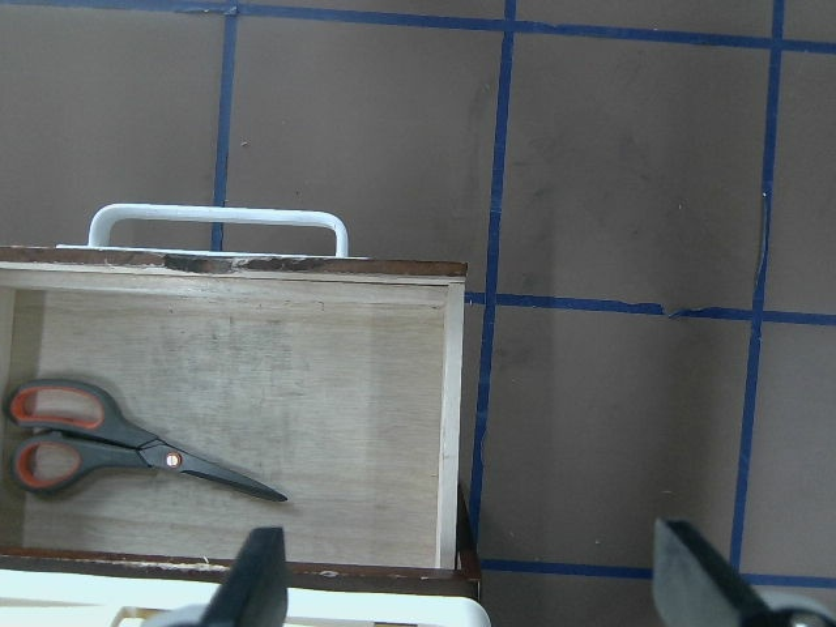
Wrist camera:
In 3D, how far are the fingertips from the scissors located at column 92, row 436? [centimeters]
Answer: 33.8 centimeters.
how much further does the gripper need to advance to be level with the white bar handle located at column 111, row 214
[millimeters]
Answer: 235 millimeters.
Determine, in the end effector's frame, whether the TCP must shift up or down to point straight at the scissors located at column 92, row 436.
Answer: Down.
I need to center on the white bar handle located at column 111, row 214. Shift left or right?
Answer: Left.
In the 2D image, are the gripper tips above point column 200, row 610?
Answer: Yes.
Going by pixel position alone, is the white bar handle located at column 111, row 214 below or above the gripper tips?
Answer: Above.
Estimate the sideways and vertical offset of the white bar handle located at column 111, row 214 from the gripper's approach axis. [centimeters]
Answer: Left: 21.1 centimeters, up: 9.8 centimeters.
